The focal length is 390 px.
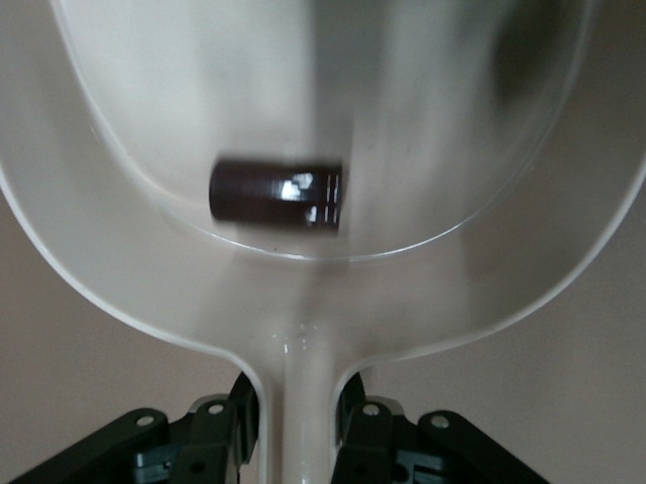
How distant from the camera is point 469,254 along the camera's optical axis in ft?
0.56

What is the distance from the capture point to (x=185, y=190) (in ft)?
0.62

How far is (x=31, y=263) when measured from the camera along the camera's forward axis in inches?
7.99

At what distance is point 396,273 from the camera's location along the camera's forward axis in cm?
18.1

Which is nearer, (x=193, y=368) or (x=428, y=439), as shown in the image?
(x=428, y=439)

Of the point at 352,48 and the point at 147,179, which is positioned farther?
the point at 147,179

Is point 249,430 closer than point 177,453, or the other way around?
point 177,453

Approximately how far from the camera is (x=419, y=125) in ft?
0.58

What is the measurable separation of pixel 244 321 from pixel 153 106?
10.6 cm

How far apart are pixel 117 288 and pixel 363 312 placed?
97 mm

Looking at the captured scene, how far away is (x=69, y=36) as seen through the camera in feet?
0.54

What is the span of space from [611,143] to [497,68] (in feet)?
0.19

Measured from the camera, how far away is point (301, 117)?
176mm

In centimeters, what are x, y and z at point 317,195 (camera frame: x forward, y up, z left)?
(18.1, 2.4, 0.4)

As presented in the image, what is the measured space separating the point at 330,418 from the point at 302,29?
0.508 feet

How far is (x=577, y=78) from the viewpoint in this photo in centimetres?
15.6

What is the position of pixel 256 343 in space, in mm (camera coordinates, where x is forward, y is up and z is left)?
(150, -37, 27)

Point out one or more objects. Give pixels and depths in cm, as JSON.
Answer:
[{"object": "small dark block", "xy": [276, 194], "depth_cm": 18.1}]
